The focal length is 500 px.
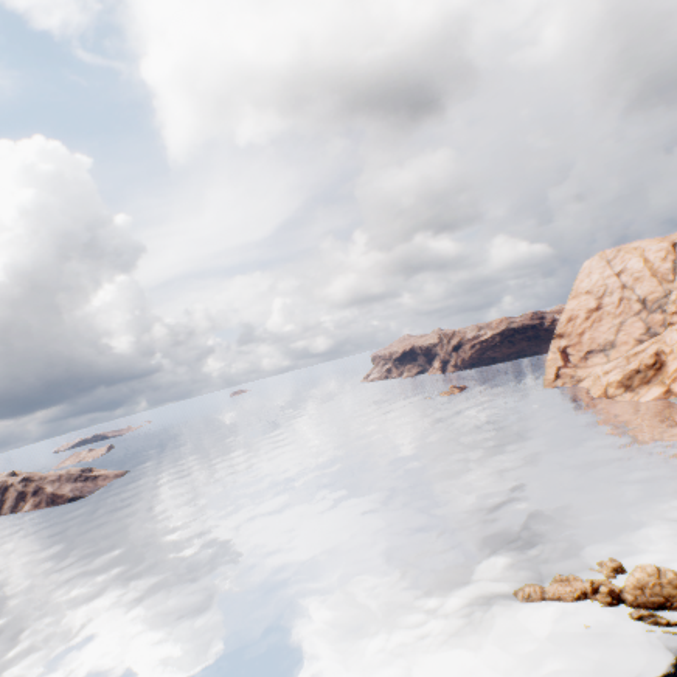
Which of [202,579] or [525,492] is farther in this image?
[525,492]

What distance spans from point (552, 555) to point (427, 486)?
27.1m

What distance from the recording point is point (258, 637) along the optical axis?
42.7 metres

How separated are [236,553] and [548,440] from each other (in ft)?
172

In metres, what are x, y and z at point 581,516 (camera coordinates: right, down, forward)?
(25.32, 19.25, 54.30)

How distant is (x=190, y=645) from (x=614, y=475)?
52.6m

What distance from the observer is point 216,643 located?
141 ft

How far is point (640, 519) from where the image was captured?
5106cm

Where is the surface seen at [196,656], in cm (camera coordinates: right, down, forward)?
(-1311, 2943, 4149)

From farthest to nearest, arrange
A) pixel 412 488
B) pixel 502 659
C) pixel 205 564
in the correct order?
1. pixel 412 488
2. pixel 205 564
3. pixel 502 659

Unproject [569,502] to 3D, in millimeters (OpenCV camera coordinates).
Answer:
(25758, 19076, 58281)

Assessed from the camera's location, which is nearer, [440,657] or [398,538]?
[440,657]

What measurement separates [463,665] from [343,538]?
28.1 meters

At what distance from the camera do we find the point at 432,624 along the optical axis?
40.0m

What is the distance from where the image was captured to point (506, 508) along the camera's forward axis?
6017 cm

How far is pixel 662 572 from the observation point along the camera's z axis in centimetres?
3765

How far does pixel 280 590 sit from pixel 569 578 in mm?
27871

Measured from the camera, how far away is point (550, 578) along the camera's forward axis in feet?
143

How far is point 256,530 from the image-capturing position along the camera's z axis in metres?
71.0

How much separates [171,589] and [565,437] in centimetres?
6392

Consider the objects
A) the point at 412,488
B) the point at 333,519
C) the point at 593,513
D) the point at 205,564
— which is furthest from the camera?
the point at 412,488

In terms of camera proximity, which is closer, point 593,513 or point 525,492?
point 593,513

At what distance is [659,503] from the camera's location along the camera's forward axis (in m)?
53.5
